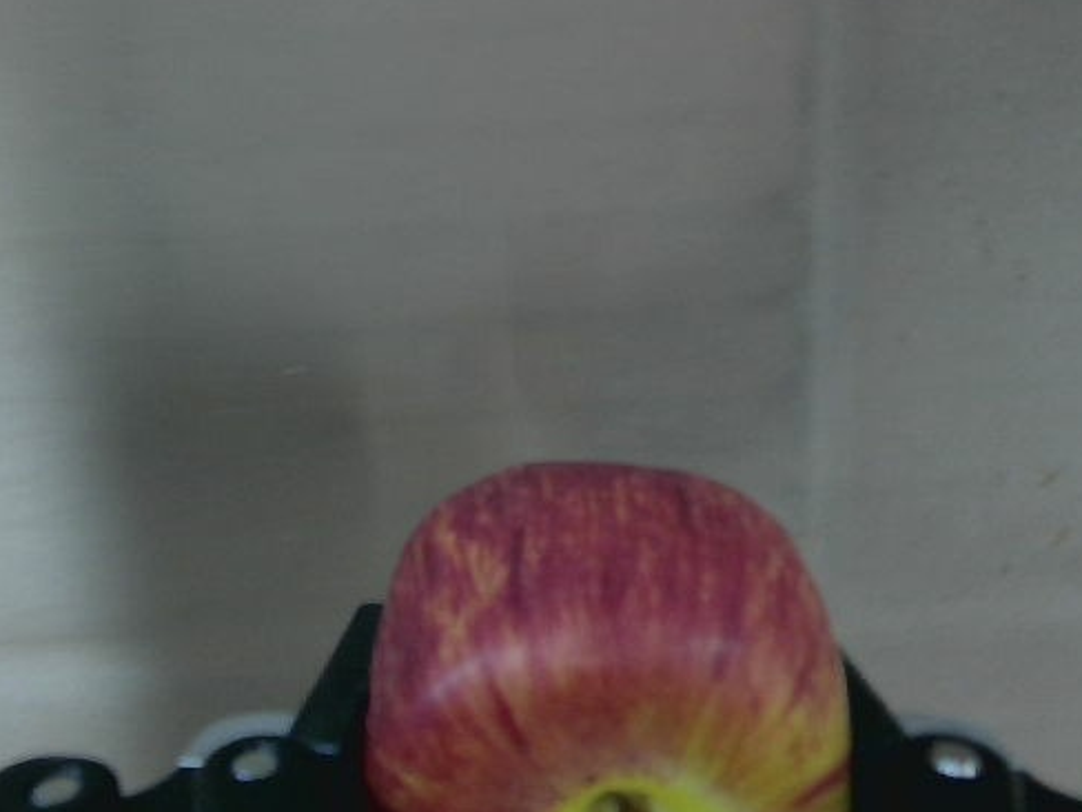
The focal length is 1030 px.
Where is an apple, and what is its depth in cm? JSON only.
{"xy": [610, 668], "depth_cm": 10.6}
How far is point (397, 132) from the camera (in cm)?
18.4
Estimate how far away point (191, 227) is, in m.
0.185
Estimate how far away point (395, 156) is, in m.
0.184
